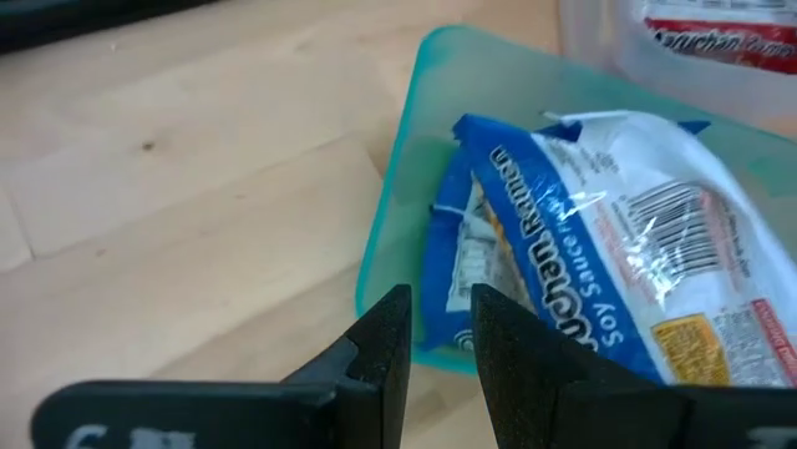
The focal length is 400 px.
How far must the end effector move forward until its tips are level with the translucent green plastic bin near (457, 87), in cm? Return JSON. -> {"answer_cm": 14}
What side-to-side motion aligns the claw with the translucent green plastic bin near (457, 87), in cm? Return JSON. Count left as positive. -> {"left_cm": -2}
